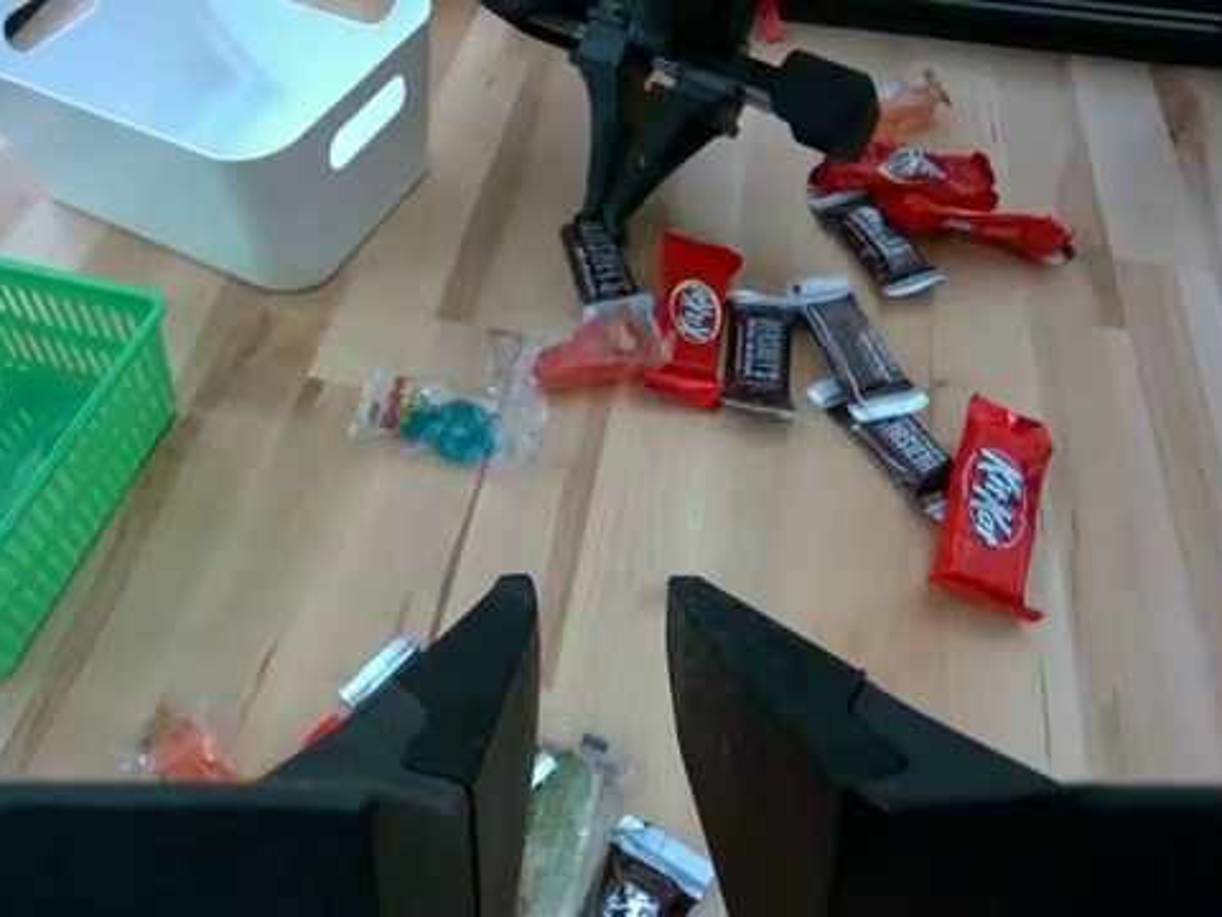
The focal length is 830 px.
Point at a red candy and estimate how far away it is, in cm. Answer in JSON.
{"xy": [897, 169], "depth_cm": 40.2}
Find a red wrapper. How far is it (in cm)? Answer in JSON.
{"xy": [1006, 449], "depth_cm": 31.5}
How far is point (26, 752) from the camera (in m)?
0.27
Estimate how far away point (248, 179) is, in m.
0.32
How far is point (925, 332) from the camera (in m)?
0.37
